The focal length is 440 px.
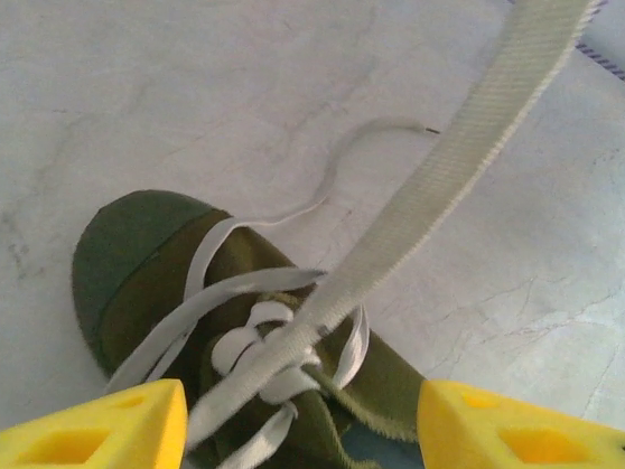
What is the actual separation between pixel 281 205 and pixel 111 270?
12.4 cm

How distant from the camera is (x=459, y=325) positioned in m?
0.28

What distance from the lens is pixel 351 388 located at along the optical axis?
0.552ft

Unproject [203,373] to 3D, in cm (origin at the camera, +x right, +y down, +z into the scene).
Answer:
(-4.4, 5.6, 17.5)

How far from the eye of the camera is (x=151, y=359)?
170mm

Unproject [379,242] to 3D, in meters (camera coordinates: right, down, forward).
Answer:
(0.015, 0.002, 0.097)

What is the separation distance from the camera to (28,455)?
0.206 feet

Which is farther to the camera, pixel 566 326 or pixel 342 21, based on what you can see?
pixel 342 21

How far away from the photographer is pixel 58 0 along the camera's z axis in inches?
13.39

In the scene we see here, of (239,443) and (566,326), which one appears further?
(566,326)

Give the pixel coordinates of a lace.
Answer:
(474, 115)

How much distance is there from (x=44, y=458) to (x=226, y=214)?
0.549ft

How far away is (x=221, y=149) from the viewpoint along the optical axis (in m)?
0.30

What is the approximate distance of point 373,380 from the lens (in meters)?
0.18

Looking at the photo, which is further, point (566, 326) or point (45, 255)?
point (566, 326)

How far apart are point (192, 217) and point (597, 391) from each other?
0.27m

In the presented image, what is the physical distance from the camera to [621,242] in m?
0.37

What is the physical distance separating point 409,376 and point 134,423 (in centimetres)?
14.3
